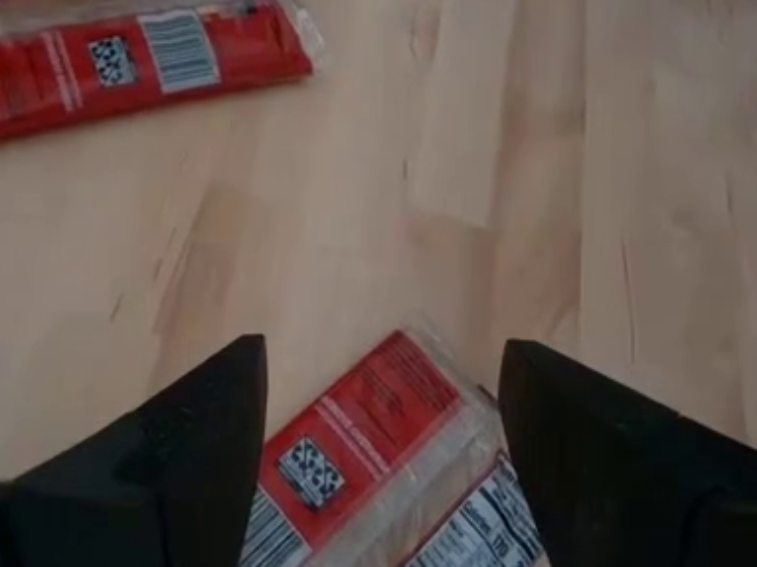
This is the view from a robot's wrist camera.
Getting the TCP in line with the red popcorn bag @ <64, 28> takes 130 millimetres to the left and 55 millimetres up.
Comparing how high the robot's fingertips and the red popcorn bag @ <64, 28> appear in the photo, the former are lower.
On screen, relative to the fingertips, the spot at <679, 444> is lower.
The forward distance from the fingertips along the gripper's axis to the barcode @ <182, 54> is 211 millimetres.
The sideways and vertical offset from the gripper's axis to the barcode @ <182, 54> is 80 millimetres to the left and 44 millimetres up.
